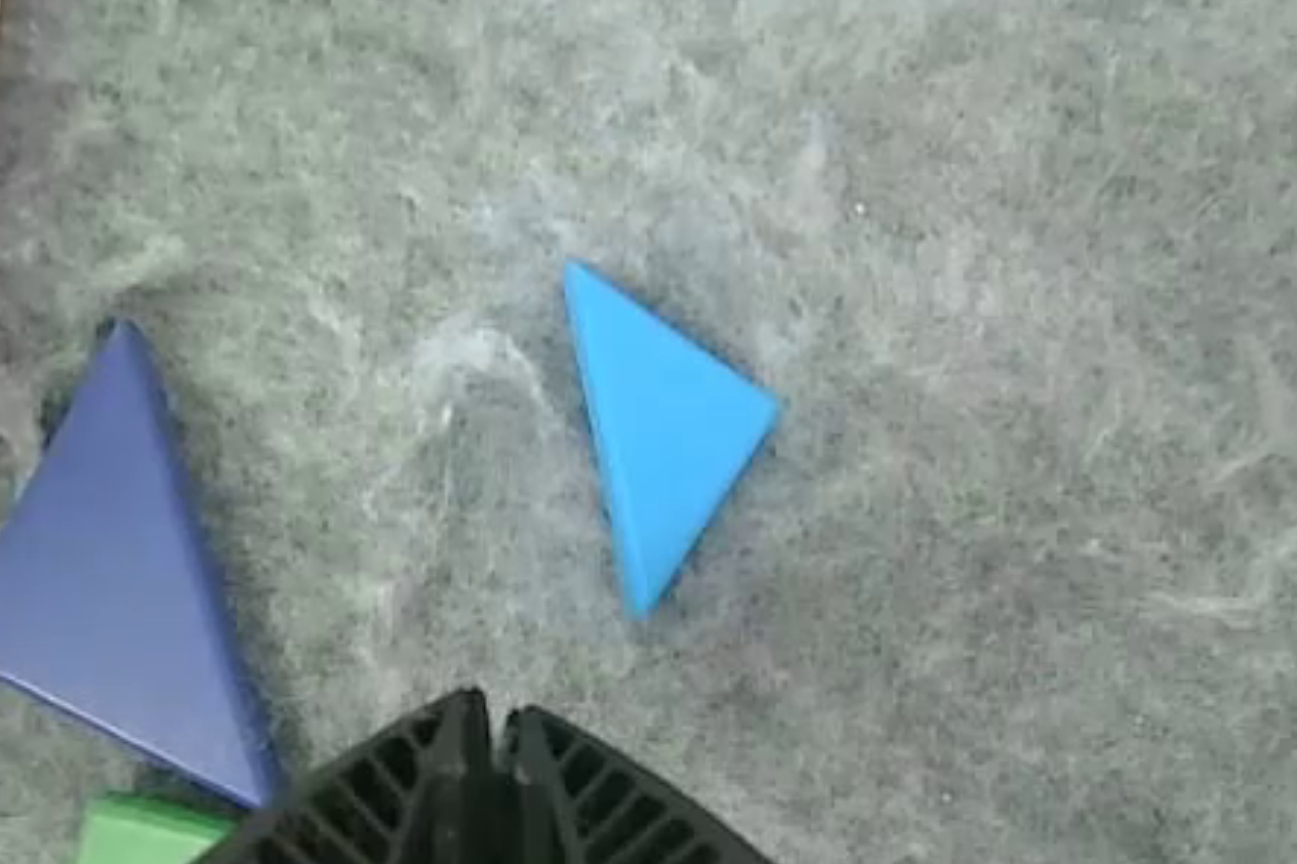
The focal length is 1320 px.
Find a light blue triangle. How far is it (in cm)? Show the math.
Position in the image: (677, 423)
Edges: (597, 442), (775, 407)
Span in pixels = √((775 − 597)² + (442 − 407)²) = 181 px
Actual span ≈ 2.4 cm
Distance from the camera = focal length × actual span ÷ span in pixels = 1320 × 2.4 ÷ 181 = 17.5 cm
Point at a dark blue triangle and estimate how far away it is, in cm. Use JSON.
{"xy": [92, 607], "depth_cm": 16.8}
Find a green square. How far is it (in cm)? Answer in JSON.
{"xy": [139, 842], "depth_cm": 16.5}
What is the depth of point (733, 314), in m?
0.184
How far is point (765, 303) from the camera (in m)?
0.185
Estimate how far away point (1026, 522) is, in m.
0.185
